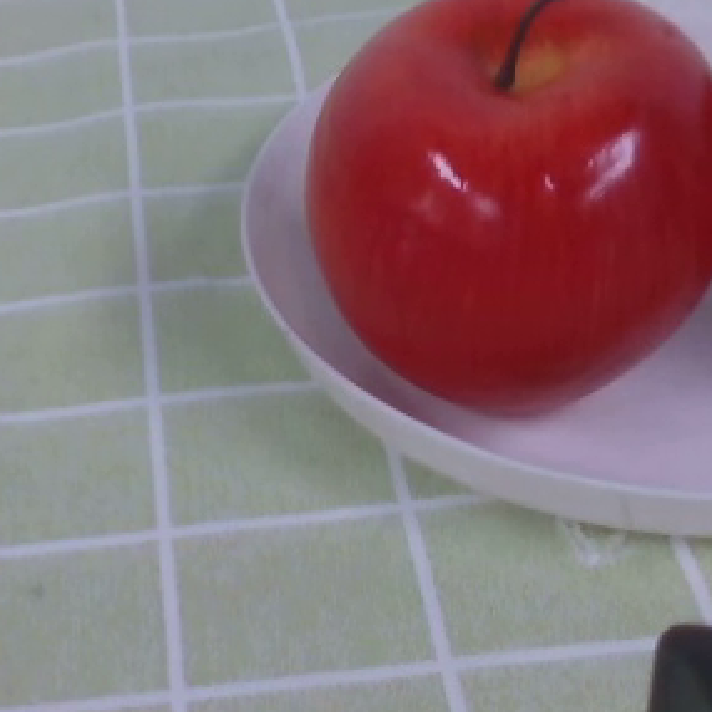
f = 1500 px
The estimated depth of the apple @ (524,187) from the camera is 10.3 inches.
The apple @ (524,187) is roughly 3.2 inches across.
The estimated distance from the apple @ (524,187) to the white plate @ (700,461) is 2.9 inches.
